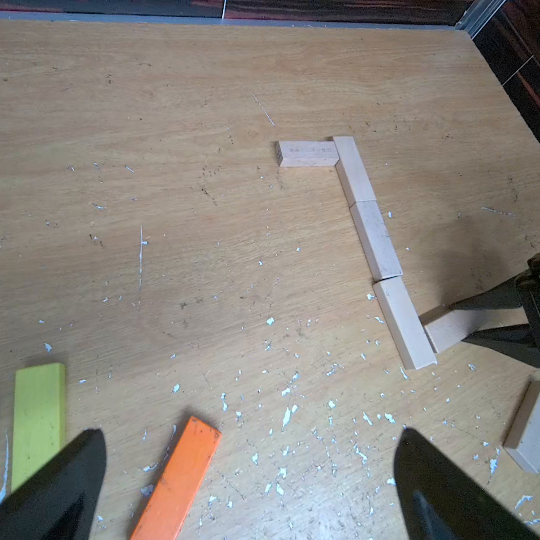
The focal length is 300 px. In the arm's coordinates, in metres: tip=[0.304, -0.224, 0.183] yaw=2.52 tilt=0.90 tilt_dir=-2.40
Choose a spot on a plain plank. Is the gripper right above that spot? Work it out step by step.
Plain plank: at (390, 291)
Where the gripper would land: (191, 423)
Error right in the picture ≈ 0.204 m
Error up in the picture ≈ 0.118 m
Picture right, in the arm's axes = (cos(yaw), sin(yaw)) = (cos(2.52), sin(2.52)) = (-0.813, 0.582)
Picture up, in the arm's axes = (-sin(yaw), cos(yaw)) = (-0.582, -0.813)
Move = error right · picture right + error up · picture up = 0.204 · (-0.813, 0.582) + 0.118 · (-0.582, -0.813) = (-0.235, 0.023) m
Goal = tip + move = (0.304, -0.224) + (-0.235, 0.023) = (0.069, -0.201) m
Length of the move = √((-0.235)² + 0.023²) = 0.236 m
Lined up (within 0.02 m)? 0.236 ≥ 0.02, so no
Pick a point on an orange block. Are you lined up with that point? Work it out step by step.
Orange block: at (174, 493)
Where the gripper would land: (191, 423)
Error right in the picture ≈ -0.009 m
Error up in the picture ≈ -0.044 m
Picture right, in the arm's axes = (cos(yaw), sin(yaw)) = (cos(2.52), sin(2.52)) = (-0.813, 0.582)
Picture up, in the arm's axes = (-sin(yaw), cos(yaw)) = (-0.582, -0.813)
Move = error right · picture right + error up · picture up = -0.009 · (-0.813, 0.582) + (-0.044) · (-0.582, -0.813) = (0.033, 0.031) m
Goal = tip + move = (0.304, -0.224) + (0.033, 0.031) = (0.337, -0.193) m
Length of the move = √(0.033² + 0.031²) = 0.045 m
Lined up (within 0.02 m)? 0.045 ≥ 0.02, so no
